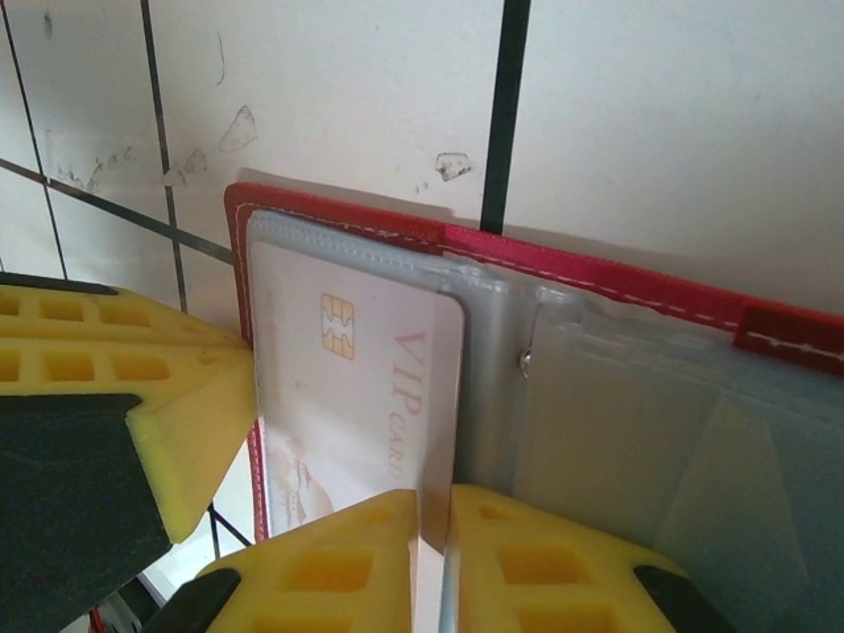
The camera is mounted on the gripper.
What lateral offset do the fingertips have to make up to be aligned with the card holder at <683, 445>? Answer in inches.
1.2 inches to the right
